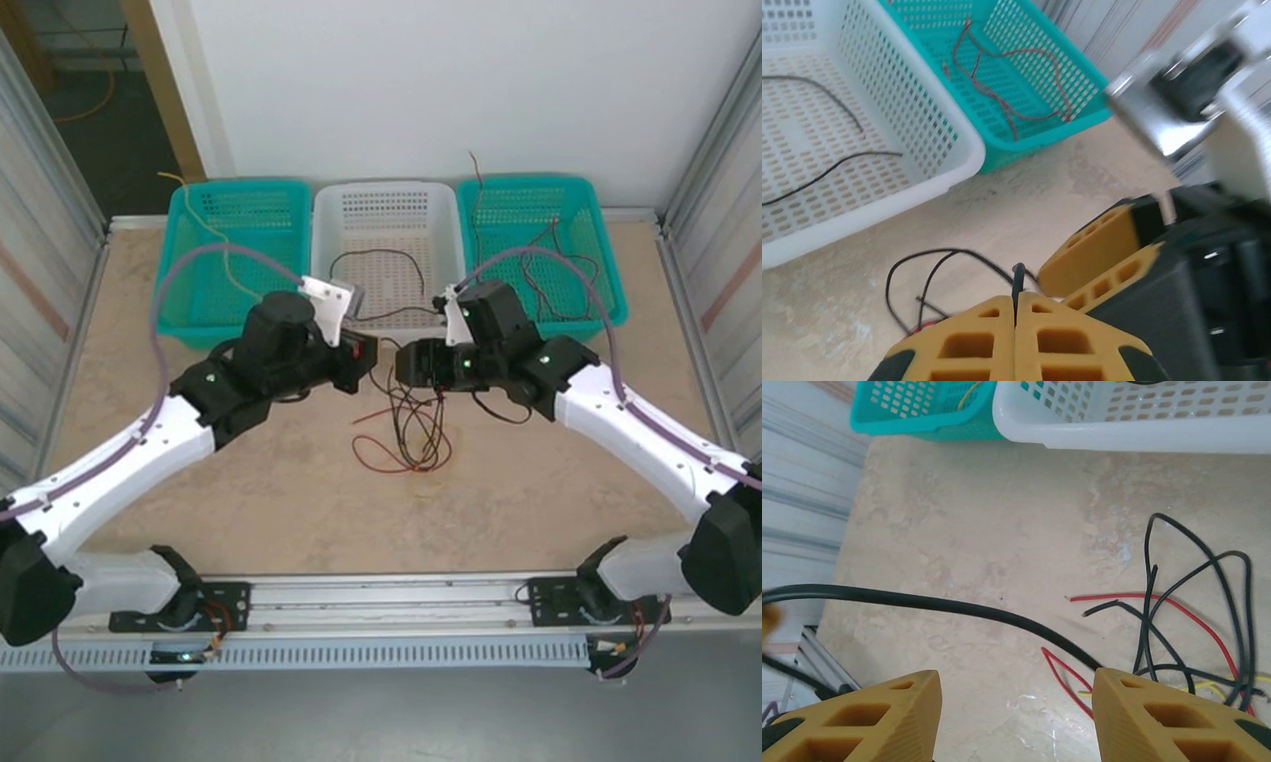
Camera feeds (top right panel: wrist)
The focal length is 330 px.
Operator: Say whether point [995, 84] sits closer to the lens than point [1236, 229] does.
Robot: No
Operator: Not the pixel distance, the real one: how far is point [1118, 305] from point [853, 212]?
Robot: 21.2 centimetres
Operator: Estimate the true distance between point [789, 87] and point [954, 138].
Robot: 23.0 centimetres
